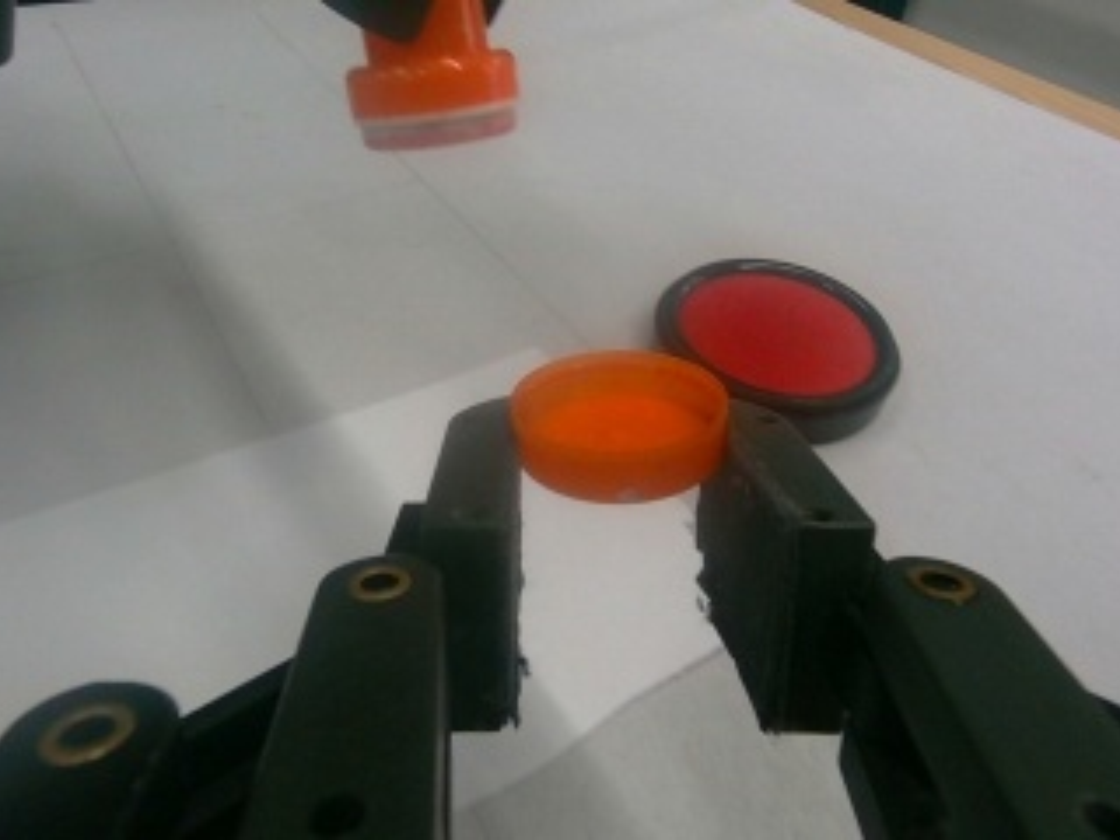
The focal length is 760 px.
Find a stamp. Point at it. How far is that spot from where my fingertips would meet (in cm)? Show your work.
Where the fingertips would meet: pixel (605, 463), depth ≈ 11.2 cm
Stamp: pixel (432, 82), depth ≈ 10.7 cm
Ahead = object depth - fingertip depth = 10.7 - 11.2 = -0.5 cm
Right of the fingertips ≈ -2.5 cm
Down from the fingertips ≈ -5.4 cm
Total distance = √(ahead² + right² + down²) = √((-0.5)² + (-2.5)² + (-5.4)²) = 6.0 cm
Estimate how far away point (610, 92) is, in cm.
35.1
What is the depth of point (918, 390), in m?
0.219
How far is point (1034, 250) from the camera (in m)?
0.275
